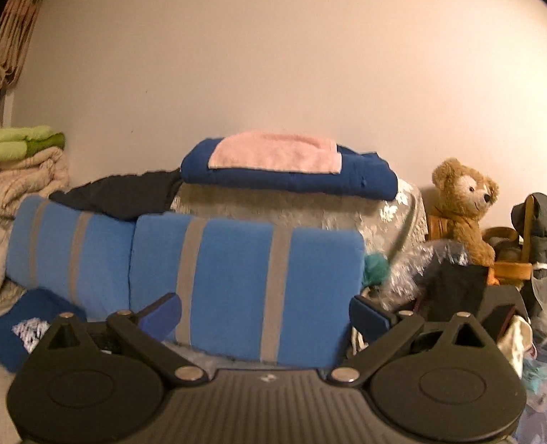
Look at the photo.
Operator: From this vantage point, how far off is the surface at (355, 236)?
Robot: 0.586 meters
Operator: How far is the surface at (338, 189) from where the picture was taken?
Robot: 0.584 meters
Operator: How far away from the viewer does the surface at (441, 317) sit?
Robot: 0.412 meters
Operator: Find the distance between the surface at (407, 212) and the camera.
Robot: 0.636 meters
